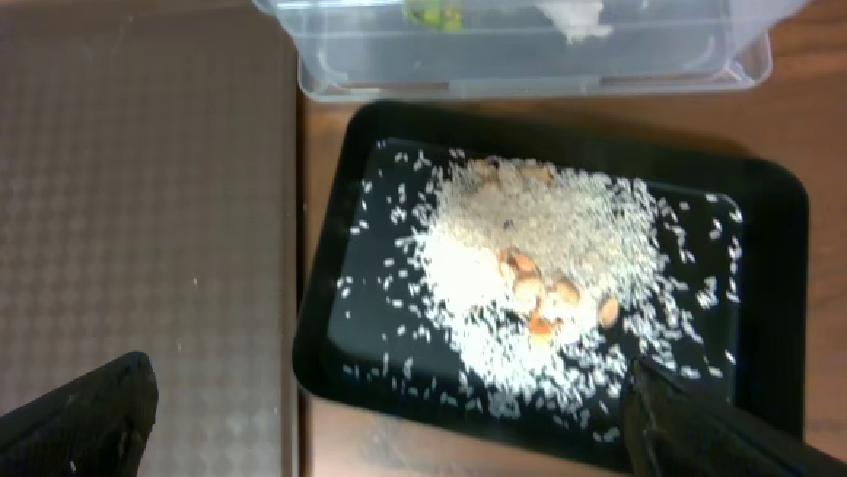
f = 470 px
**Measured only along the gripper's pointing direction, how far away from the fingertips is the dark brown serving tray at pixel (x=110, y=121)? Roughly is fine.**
29 centimeters

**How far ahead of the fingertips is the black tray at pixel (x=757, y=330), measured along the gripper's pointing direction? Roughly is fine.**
16 centimeters

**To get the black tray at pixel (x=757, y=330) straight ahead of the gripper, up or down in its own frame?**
down

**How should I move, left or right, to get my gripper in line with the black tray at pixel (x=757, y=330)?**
right

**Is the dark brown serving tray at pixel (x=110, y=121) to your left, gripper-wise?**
yes

